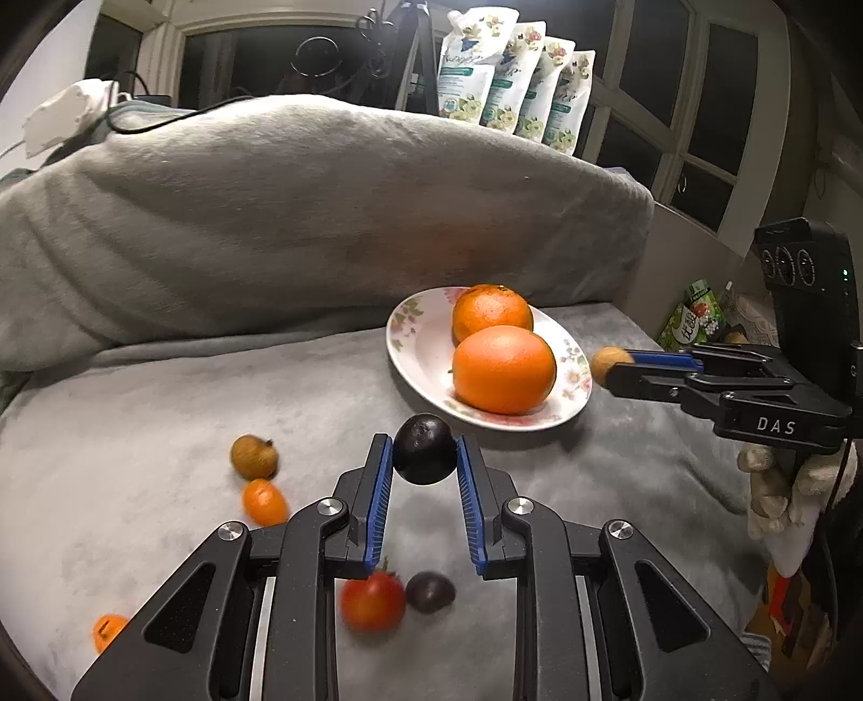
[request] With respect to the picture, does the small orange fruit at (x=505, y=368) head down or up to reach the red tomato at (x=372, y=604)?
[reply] Down.
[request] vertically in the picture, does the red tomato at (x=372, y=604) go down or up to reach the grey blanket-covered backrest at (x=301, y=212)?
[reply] Up.
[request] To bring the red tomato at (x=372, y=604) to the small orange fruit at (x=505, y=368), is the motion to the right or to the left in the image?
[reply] Right.
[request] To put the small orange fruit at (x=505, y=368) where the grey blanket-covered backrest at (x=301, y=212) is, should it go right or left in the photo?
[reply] Left.
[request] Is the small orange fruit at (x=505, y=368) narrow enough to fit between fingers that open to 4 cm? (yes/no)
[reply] No.
